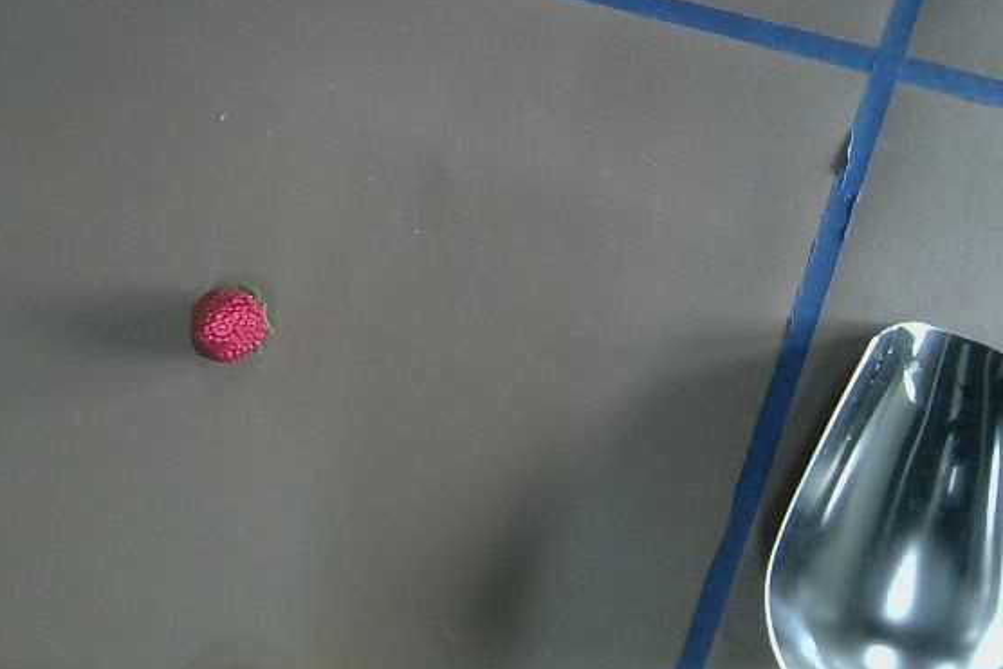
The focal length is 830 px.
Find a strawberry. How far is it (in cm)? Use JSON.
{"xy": [228, 321], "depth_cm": 34.3}
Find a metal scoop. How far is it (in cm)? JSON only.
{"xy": [895, 525], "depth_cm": 30.2}
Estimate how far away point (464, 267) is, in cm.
35.4
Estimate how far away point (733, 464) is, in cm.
33.2
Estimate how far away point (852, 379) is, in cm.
30.9
